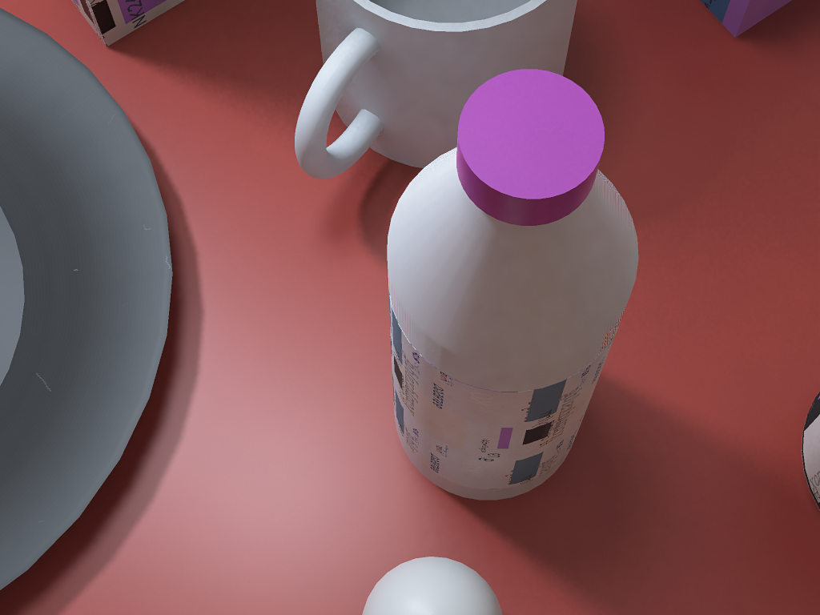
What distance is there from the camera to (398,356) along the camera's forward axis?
1.250 ft

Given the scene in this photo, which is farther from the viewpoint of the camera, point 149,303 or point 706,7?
point 706,7

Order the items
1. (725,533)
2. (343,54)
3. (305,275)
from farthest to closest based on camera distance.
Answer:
(305,275)
(725,533)
(343,54)

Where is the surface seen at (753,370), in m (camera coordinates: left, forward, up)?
(-0.115, 0.472, -0.021)

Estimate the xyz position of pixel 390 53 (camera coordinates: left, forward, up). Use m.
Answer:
(0.006, 0.434, 0.079)

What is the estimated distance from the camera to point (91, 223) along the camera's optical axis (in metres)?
0.48

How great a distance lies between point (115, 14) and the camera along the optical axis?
50.5 centimetres

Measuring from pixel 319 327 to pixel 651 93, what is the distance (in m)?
0.15

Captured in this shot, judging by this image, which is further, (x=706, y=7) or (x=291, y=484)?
(x=706, y=7)

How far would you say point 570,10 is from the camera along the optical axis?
44.8cm

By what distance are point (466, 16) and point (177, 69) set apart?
4.25 inches

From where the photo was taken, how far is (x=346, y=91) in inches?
18.90

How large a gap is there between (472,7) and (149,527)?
22.1cm

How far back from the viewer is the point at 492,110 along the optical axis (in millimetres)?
289

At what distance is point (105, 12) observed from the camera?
50.0 cm

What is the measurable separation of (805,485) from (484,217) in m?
0.21

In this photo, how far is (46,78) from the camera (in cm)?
49.4
